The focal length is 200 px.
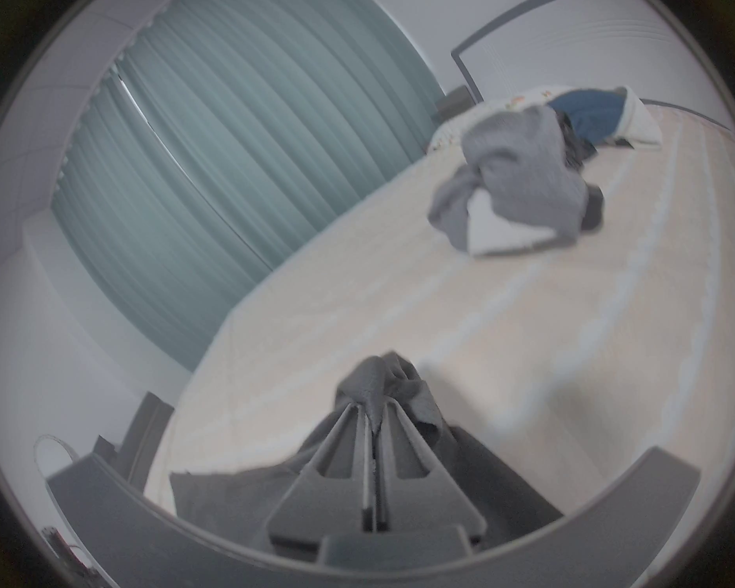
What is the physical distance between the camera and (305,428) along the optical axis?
7.11 inches

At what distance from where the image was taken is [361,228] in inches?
22.83

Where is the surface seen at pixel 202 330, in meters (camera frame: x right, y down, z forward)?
(-1.466, 0.317, 1.478)

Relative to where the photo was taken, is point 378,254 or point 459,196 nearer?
point 459,196

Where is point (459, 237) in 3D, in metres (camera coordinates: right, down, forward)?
(0.109, -0.068, 0.225)

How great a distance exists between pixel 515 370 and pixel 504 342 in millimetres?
23

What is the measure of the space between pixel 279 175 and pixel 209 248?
2.356 ft

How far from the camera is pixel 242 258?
4.189 ft

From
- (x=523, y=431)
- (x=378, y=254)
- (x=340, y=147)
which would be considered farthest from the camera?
(x=340, y=147)

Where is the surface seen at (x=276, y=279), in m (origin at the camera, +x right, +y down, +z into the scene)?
(-0.412, -0.068, 0.870)

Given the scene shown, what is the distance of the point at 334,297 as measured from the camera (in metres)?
0.35

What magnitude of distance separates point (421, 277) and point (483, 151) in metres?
0.17

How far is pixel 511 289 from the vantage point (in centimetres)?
15.6

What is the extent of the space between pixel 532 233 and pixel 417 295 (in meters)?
0.13

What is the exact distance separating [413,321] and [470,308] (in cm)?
5.8

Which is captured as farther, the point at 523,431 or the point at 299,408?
the point at 299,408

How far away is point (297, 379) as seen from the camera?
9.73 inches

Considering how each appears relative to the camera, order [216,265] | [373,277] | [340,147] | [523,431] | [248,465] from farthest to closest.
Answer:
[216,265]
[340,147]
[373,277]
[248,465]
[523,431]

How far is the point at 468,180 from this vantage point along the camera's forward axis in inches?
9.01

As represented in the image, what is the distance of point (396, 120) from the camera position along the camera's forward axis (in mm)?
1056

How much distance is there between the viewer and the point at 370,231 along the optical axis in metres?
0.50

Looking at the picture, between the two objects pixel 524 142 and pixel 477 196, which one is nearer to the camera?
pixel 524 142

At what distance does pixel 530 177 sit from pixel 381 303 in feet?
0.68
